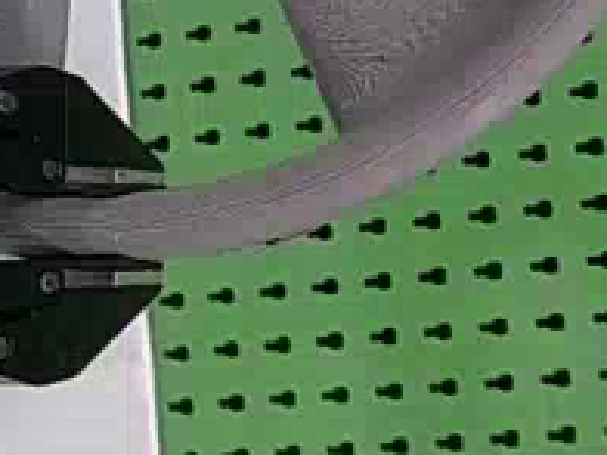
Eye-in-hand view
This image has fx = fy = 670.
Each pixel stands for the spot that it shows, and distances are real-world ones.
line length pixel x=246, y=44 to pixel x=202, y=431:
0.37 meters
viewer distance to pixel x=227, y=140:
0.65 meters
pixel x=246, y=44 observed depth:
0.65 meters
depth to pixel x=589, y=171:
0.55 meters
